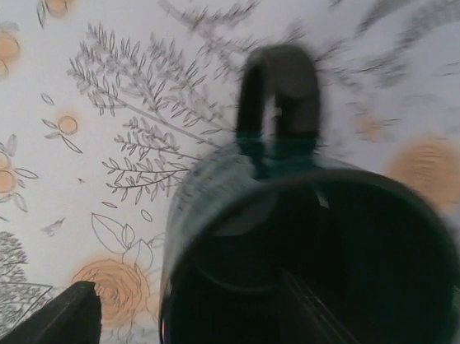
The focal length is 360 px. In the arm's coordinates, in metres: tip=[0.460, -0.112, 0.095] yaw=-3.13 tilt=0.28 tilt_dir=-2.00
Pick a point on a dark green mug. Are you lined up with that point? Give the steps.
Dark green mug: at (209, 212)
Where the gripper would land: (179, 214)
Offset right in the image ≈ 0.004 m
Offset up in the image ≈ 0.024 m
Image right, in the arm's axes = (cos(yaw), sin(yaw)) = (cos(-3.13), sin(-3.13)) = (-1.000, -0.012)
Image up, in the arm's axes = (-sin(yaw), cos(yaw)) = (0.012, -1.000)
Move = offset right × image right + offset up × image up = 0.004 × (-1.000, -0.012) + 0.024 × (0.012, -1.000) = (-0.004, -0.024) m
New position = tip + move = (0.460, -0.112) + (-0.004, -0.024) = (0.456, -0.136) m
Distance to move = √((-0.004)² + (-0.024)²) = 0.024 m
Lined up (within 0.02 m)? 0.024 ≥ 0.02, so no
